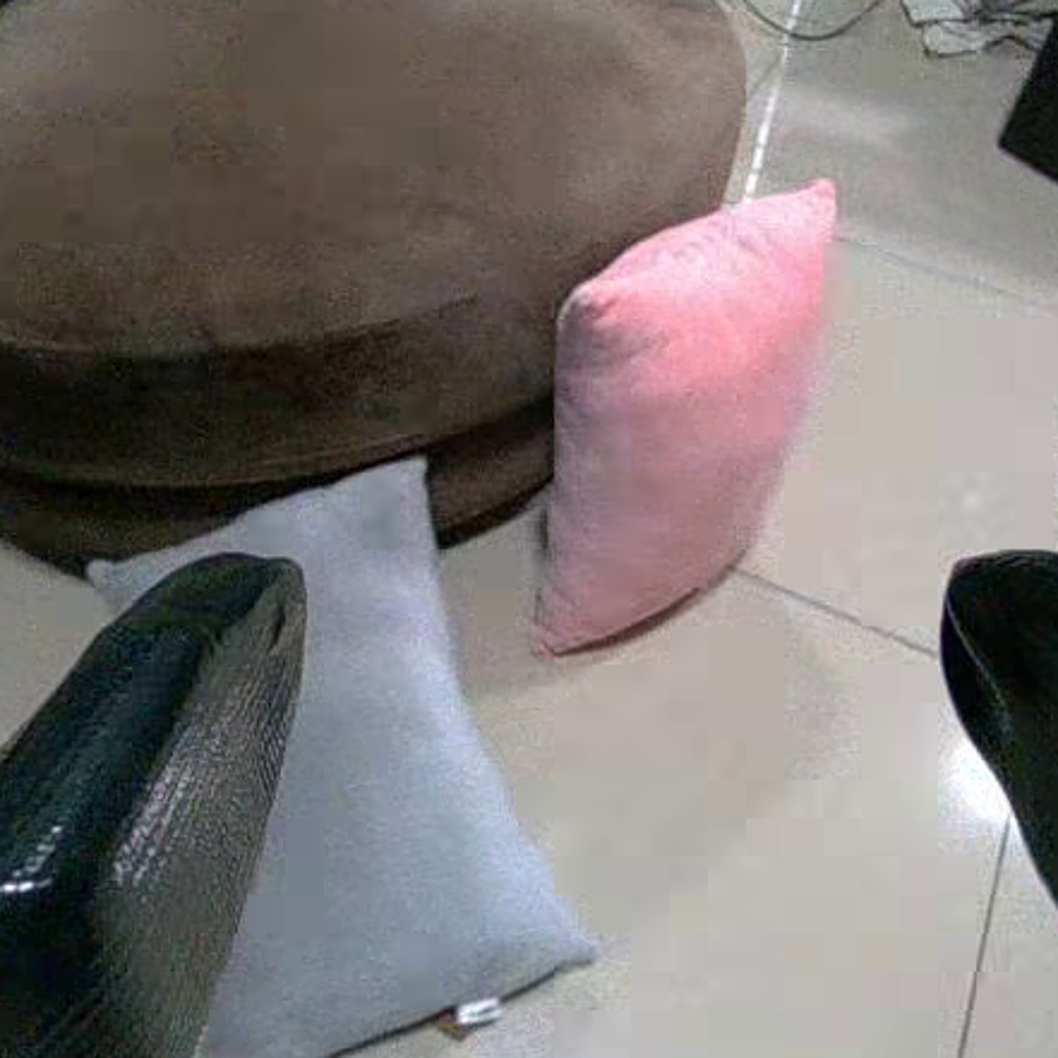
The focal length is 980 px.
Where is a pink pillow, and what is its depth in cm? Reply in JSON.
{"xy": [684, 356], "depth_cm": 65.8}
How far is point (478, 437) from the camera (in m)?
0.807
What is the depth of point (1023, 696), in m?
0.090
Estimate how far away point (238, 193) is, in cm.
64.9
